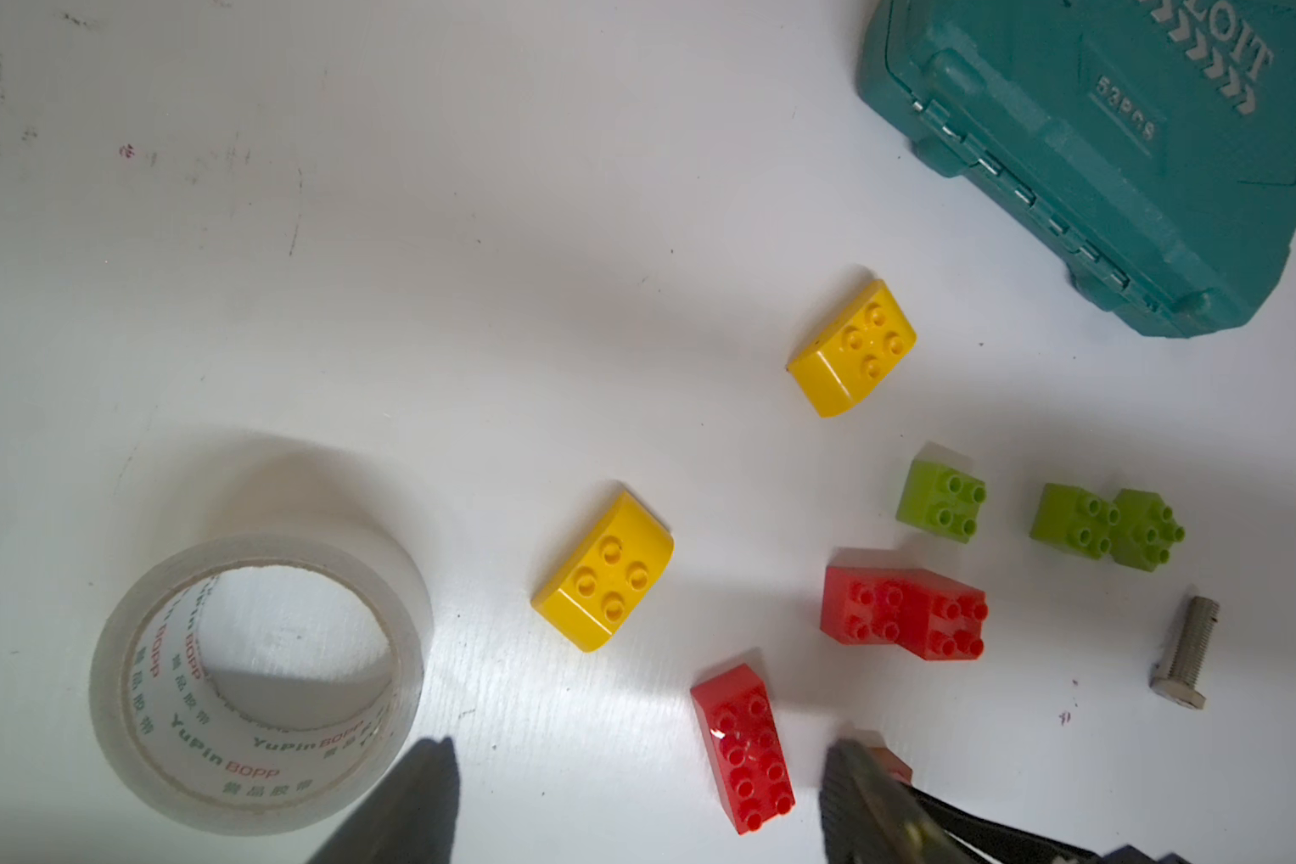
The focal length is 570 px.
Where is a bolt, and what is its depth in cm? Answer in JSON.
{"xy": [1177, 684], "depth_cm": 34.7}
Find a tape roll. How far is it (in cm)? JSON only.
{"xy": [238, 772], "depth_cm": 19.5}
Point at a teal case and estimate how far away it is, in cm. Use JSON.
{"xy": [1126, 79], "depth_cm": 25.4}
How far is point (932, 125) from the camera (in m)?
0.259
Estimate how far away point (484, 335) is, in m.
0.237
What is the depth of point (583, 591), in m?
0.236
